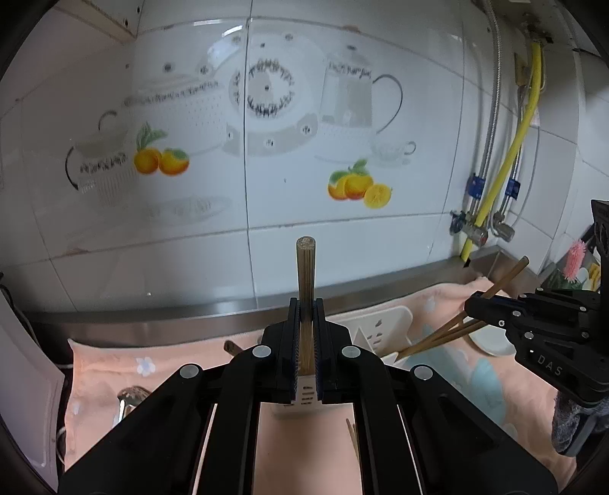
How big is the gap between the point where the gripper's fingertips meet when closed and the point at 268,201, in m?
0.169

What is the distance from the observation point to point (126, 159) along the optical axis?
0.185m

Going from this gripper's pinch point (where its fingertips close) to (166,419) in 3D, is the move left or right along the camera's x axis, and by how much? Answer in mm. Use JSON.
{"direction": "left", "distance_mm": 39}

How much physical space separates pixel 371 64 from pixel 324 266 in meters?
0.285

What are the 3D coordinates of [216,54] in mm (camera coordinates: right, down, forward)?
(-90, -192, 163)

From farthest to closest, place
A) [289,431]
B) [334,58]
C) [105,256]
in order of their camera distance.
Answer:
[289,431] > [105,256] > [334,58]

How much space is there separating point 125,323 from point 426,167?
0.511m

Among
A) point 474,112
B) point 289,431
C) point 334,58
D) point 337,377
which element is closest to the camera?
point 337,377

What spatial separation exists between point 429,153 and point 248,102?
0.863 feet

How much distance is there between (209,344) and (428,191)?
41.3cm

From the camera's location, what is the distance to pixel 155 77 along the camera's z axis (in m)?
0.153

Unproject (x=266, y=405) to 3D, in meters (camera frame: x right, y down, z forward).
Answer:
(-0.059, 0.235, 0.285)

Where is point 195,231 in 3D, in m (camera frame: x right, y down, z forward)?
(-0.131, -0.018, 0.256)

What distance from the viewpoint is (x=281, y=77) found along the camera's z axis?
198 millimetres

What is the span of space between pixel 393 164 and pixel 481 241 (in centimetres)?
22.5

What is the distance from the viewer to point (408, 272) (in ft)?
1.323

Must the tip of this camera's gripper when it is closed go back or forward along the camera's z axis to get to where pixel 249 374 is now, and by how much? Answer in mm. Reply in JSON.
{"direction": "back", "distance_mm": 63}

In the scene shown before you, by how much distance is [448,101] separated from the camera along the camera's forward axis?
260 mm

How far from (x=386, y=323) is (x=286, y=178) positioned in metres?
0.228

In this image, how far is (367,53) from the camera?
0.201 meters

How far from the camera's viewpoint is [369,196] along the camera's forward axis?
307mm

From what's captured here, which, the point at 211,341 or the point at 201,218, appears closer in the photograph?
the point at 201,218

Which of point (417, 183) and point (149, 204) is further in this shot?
point (417, 183)

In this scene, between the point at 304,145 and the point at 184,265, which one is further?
the point at 184,265

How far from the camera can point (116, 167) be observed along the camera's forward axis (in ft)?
0.604

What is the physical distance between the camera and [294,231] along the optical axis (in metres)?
0.300

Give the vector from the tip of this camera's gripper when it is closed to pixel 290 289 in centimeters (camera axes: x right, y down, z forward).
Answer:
(-2.4, 3.0, 21.6)
